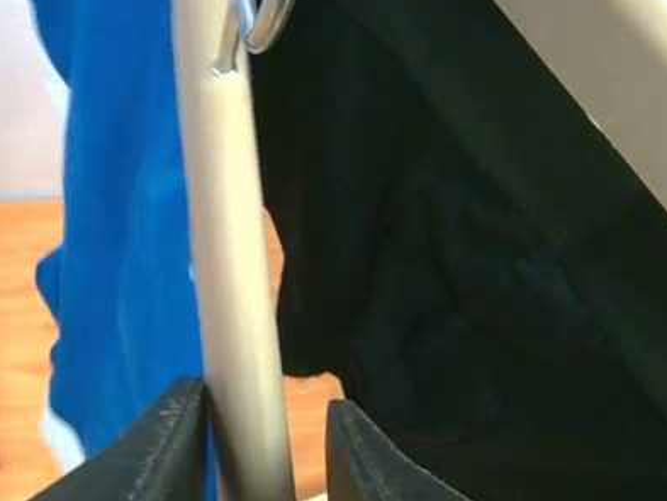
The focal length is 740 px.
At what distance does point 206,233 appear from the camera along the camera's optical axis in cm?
13.3

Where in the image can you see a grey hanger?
(231, 245)

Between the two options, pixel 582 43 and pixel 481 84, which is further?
pixel 481 84

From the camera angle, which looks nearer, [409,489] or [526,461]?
[409,489]

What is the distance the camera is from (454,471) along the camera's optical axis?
293 mm

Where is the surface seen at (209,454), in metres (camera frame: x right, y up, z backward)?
(-0.023, -0.038, -0.131)

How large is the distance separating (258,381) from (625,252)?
0.11 meters

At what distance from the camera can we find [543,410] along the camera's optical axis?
10.14 inches

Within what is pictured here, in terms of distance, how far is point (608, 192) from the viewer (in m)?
0.20

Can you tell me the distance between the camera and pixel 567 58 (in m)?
0.18

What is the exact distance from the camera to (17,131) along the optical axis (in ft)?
1.93

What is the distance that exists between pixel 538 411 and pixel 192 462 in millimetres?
177

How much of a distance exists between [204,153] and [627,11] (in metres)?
0.10

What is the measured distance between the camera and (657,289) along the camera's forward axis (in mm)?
195

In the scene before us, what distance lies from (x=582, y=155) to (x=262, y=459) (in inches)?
4.71

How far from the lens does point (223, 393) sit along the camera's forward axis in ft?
0.42

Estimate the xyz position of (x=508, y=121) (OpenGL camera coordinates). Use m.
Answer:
(0.046, 0.034, -0.206)

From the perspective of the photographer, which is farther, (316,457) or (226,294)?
(316,457)
